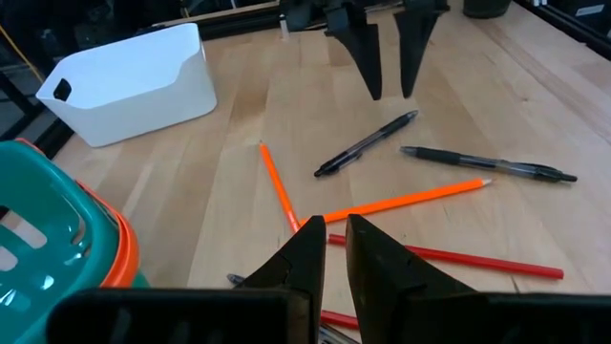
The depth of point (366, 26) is 28 centimeters.
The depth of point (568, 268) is 21 centimeters.
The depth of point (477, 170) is 28 centimeters.
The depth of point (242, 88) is 46 centimeters.
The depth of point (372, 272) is 7 centimeters.
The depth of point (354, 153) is 31 centimeters.
